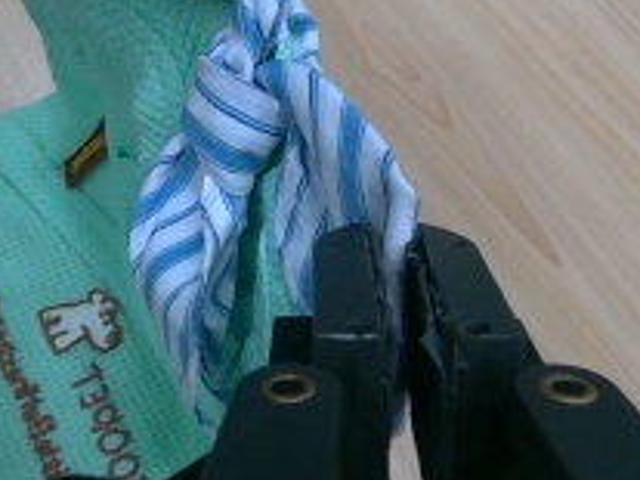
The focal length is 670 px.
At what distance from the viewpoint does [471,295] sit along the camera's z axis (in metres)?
0.08

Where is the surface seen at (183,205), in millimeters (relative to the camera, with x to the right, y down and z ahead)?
(-21, -5, 107)

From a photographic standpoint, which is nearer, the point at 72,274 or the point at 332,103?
the point at 332,103

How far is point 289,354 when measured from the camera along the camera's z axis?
3.13 inches

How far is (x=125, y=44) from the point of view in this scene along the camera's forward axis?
14.1cm

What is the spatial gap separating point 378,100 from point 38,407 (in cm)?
17.0

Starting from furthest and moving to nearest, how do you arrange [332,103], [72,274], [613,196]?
[613,196] > [72,274] > [332,103]

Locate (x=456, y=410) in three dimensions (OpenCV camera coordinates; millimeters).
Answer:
(15, 19, 73)

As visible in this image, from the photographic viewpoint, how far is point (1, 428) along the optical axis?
0.19 m

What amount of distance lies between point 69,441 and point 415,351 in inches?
5.72

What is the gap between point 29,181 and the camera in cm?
22.5

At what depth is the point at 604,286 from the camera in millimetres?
266

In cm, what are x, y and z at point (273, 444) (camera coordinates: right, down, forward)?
(-0.4, 1.8, 6.1)

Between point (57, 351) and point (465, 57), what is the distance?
8.12 inches

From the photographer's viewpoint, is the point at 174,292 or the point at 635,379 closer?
the point at 174,292

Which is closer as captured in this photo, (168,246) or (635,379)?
(168,246)

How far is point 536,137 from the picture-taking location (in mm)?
288

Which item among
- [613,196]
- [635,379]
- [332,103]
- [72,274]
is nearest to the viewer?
[332,103]

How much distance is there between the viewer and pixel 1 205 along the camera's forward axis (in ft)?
0.73

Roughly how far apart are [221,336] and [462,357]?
0.05 metres

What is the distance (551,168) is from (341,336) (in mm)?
235

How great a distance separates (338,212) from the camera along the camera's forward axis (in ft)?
0.30

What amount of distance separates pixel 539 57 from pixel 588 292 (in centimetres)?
11.4
